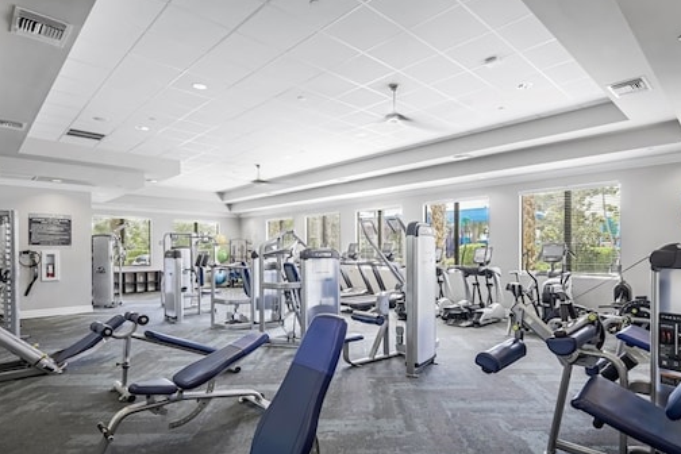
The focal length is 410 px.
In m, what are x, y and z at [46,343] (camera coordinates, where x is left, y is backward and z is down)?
(4.21, -6.09, 1.69)

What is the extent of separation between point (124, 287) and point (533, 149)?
1208cm

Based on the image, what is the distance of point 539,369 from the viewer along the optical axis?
4.33 meters

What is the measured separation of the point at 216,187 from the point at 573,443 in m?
11.6

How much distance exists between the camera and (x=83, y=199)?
9220 mm

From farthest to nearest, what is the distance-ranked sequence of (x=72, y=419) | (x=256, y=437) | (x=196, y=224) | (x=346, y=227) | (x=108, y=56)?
(x=196, y=224), (x=346, y=227), (x=108, y=56), (x=72, y=419), (x=256, y=437)

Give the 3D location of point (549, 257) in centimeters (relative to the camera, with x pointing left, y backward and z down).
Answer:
(-340, -651, 50)

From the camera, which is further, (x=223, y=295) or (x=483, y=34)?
(x=223, y=295)

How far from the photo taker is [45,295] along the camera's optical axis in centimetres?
866

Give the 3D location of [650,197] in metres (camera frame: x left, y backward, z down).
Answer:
(-4.97, -6.38, -0.46)

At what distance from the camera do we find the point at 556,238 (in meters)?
7.67

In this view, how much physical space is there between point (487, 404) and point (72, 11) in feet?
13.8

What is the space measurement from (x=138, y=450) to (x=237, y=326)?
4.21 metres

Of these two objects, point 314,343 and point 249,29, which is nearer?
point 314,343

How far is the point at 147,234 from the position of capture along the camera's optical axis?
13.5 meters

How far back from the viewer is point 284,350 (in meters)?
5.39

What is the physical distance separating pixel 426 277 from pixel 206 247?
12.0 m

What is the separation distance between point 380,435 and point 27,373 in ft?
12.7

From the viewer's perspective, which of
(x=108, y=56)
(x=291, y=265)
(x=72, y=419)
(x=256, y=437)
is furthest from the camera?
(x=291, y=265)

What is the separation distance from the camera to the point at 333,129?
21.8 feet

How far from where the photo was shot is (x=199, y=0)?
10.9 ft

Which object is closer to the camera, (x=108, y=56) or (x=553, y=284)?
(x=108, y=56)

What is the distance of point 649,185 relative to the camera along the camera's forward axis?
6407mm
